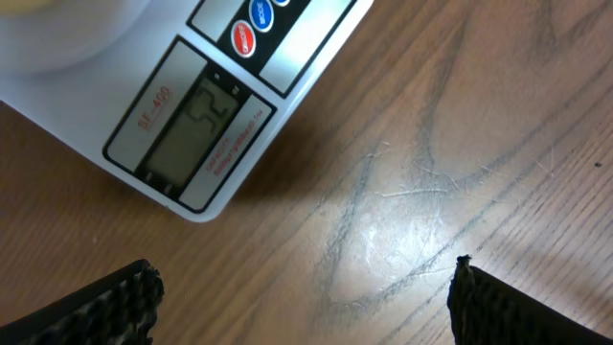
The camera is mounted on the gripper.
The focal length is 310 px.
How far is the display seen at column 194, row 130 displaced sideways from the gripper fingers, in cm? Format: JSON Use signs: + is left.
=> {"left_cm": 5.4}
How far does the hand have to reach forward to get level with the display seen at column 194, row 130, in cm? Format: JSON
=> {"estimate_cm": 7.3}
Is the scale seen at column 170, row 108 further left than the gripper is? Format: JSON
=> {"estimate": true}
